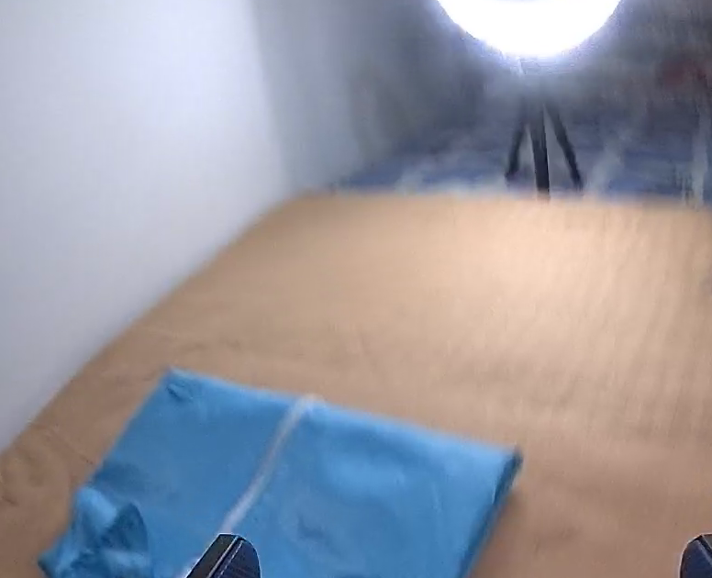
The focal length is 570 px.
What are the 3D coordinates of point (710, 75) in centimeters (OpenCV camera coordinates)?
(67.9, -46.7, 93.2)

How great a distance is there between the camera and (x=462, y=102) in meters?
1.31

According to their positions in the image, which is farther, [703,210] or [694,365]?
[703,210]

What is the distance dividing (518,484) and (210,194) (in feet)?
2.04

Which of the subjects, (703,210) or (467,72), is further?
(467,72)

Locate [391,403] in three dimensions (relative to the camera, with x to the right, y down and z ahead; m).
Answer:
(0.026, 0.087, 0.427)

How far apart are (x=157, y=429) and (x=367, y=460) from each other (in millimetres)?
199

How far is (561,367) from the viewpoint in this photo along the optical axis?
0.41m

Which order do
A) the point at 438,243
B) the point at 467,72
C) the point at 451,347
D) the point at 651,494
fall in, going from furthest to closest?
the point at 467,72
the point at 438,243
the point at 451,347
the point at 651,494

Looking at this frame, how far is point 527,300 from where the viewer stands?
0.49 metres

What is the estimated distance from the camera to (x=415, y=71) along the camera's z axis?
1153 millimetres

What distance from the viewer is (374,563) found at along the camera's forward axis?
0.937 ft

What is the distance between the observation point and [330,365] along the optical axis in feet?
1.61

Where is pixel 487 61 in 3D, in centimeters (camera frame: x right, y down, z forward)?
(28.1, -53.9, 122.7)

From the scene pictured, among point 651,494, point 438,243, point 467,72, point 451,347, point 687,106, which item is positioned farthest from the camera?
point 467,72

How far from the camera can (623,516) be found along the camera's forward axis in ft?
0.92

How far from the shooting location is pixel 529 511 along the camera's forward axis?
30.5 centimetres

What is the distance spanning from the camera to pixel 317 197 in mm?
870

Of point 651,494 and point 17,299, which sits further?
point 17,299

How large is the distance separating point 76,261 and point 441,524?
0.55 m

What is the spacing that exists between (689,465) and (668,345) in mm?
126

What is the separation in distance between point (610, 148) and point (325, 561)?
781 mm

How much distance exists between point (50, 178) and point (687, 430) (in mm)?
687
